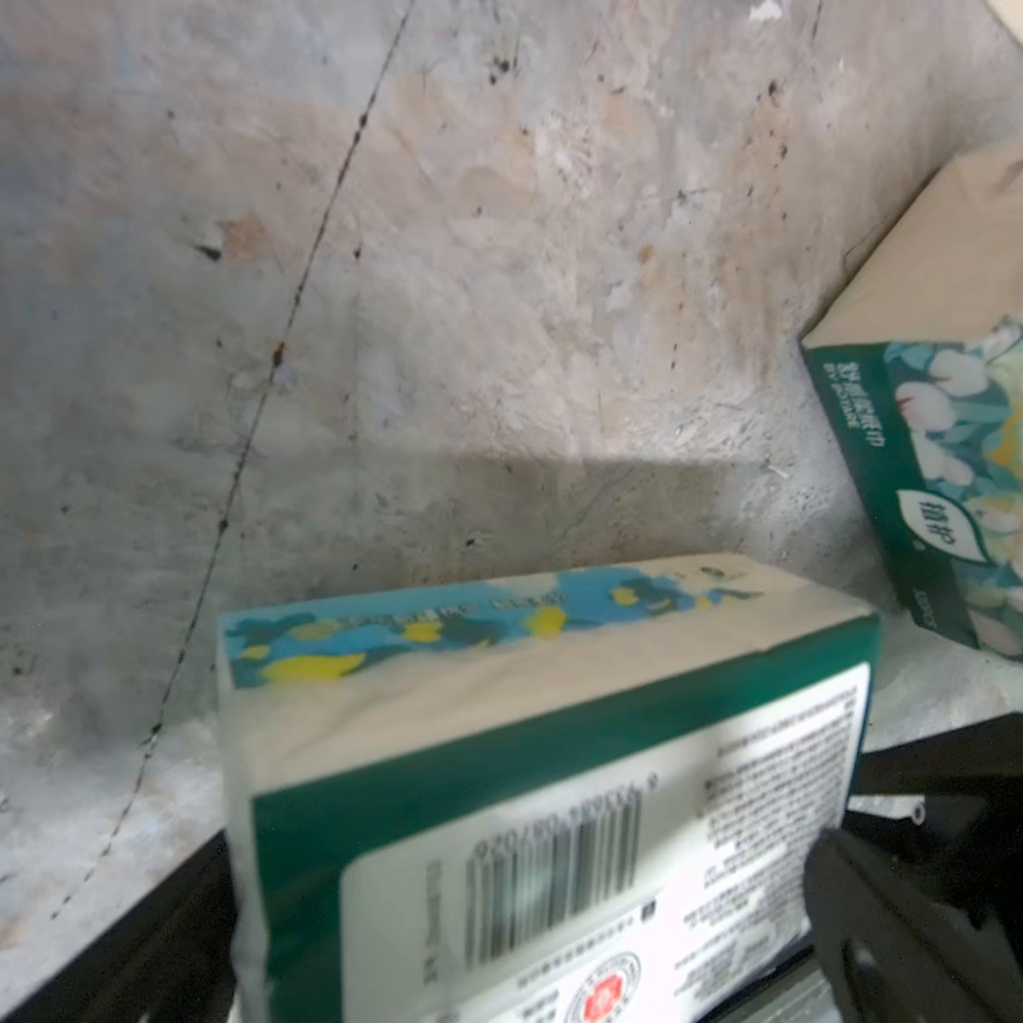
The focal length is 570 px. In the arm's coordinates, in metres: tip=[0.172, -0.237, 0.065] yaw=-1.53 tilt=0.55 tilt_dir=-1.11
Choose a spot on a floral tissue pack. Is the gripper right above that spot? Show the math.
Floral tissue pack: pixel (989, 356)
Where the gripper would land: (533, 847)
Offset right in the picture ≈ 0.128 m
Offset up in the picture ≈ 0.074 m
Picture right, in the arm's axes = (cos(yaw), sin(yaw)) = (cos(-1.53), sin(-1.53)) = (0.041, -0.999)
Picture up, in the arm's axes = (-sin(yaw), cos(yaw)) = (0.999, 0.041)
Move = offset right × picture right + offset up × picture up = 0.128 × (0.041, -0.999) + 0.074 × (0.999, 0.041) = (0.079, -0.125) m
New position = tip + move = (0.172, -0.237) + (0.079, -0.125) = (0.251, -0.362) m
Length of the move = √(0.079² + (-0.125)²) = 0.148 m
Lined up (within 0.02 m)? 0.148 ≥ 0.02, so no
